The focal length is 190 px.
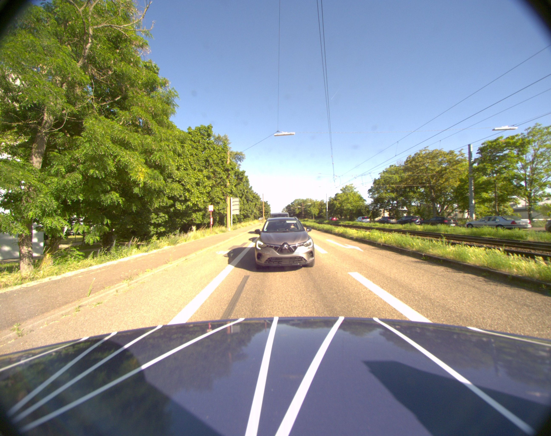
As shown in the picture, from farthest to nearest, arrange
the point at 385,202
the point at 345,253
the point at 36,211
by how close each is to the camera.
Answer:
the point at 385,202 → the point at 345,253 → the point at 36,211

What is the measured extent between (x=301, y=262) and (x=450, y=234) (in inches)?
611

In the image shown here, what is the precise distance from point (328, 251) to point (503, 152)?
32468mm

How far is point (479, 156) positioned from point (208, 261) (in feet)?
115

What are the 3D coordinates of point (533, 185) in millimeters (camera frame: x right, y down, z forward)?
(32606, -4380, 24558)

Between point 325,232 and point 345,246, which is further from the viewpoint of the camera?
point 325,232

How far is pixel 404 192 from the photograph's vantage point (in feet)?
153

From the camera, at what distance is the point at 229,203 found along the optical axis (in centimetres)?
2668

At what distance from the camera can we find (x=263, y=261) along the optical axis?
5.31m

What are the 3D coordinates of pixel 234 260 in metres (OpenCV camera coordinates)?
(-1.74, 1.66, 8.04)

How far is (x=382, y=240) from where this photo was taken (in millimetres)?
10095

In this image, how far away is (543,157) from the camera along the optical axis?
22.7 metres

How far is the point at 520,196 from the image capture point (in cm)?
2395

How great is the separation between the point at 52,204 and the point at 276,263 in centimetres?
714

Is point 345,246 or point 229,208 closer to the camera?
point 345,246

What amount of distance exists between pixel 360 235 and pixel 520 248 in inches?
279

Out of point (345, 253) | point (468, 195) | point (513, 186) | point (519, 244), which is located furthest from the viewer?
point (468, 195)

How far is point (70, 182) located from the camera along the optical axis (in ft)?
19.3

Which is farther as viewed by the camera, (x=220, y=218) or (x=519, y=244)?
(x=220, y=218)

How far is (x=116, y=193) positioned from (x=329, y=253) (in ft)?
33.9

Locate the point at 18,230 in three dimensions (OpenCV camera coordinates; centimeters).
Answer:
(-735, 29, 552)

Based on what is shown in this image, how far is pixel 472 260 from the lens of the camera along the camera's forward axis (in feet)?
17.8

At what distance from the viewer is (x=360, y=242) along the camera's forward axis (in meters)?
11.5
